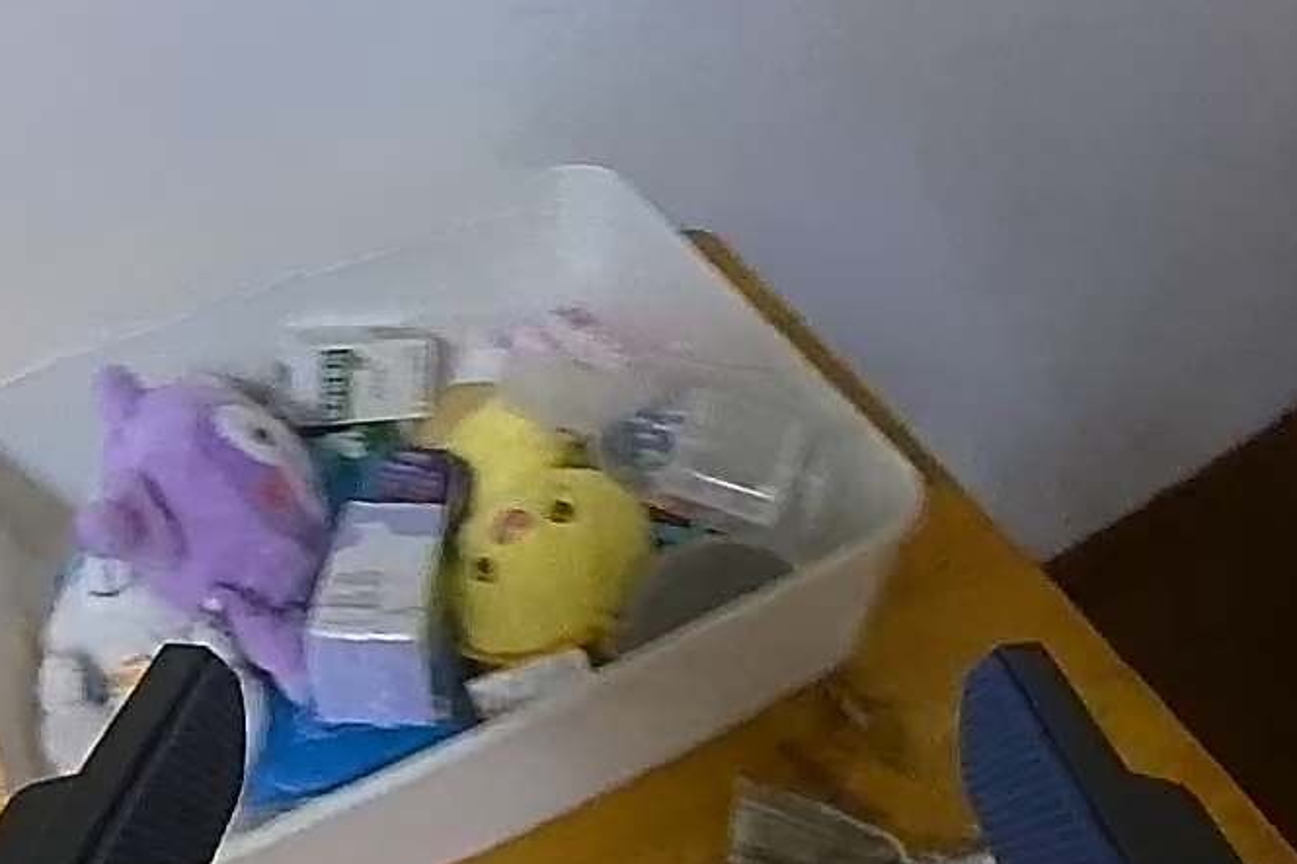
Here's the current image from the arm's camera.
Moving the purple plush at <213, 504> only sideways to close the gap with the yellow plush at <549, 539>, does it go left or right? Right
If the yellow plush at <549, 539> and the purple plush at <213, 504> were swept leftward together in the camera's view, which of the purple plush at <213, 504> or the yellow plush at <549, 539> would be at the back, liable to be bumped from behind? The yellow plush
